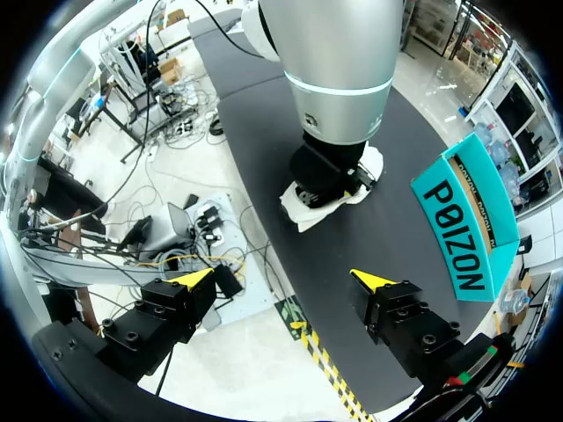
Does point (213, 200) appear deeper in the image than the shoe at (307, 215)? yes
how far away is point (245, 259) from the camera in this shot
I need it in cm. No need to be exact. The depth is 105 centimeters.
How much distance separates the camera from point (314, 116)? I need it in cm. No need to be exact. 15 centimeters, roughly.
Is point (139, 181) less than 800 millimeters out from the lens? no
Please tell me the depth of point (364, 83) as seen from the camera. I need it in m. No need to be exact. 0.10 meters or so.
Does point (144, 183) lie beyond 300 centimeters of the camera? no
